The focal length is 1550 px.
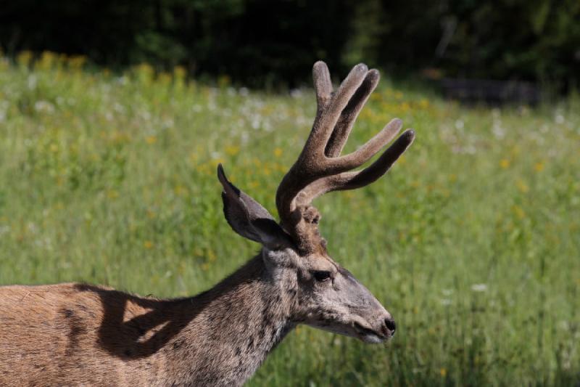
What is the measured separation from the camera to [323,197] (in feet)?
47.8

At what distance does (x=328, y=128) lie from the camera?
21.7ft

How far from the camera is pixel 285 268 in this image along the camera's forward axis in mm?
6621

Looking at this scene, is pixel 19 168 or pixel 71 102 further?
pixel 71 102

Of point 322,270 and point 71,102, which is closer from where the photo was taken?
point 322,270

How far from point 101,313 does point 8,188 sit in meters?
6.33

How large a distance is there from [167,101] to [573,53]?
23665 mm

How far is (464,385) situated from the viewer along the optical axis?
28.5ft

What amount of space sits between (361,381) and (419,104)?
1550 cm

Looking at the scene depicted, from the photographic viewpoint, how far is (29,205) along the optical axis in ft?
40.0

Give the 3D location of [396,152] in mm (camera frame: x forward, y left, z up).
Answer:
(6598, -453, 173)

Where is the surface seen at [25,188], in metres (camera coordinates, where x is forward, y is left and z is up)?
(12.79, 2.19, 0.04)

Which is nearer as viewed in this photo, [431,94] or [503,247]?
[503,247]

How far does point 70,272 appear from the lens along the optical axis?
9.80m

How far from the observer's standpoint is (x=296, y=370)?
8648 mm

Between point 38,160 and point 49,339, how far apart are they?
7.51m

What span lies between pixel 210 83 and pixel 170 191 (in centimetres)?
1344

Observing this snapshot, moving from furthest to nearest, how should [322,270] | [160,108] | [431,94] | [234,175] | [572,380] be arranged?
[431,94], [160,108], [234,175], [572,380], [322,270]

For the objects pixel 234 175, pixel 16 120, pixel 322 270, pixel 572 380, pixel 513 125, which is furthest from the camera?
pixel 513 125

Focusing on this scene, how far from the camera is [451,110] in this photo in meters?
26.8

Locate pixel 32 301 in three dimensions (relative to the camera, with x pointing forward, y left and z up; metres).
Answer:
(6.48, 1.08, -0.45)

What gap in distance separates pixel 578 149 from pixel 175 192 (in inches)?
364

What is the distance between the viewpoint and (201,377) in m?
6.42
